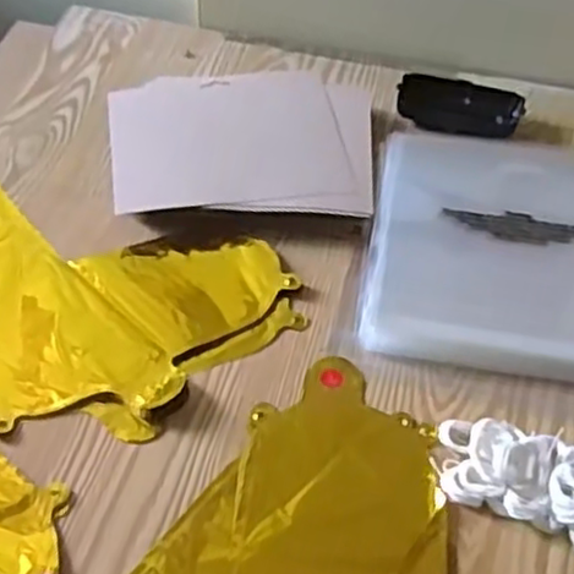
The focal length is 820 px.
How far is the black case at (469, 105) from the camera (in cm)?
73.7
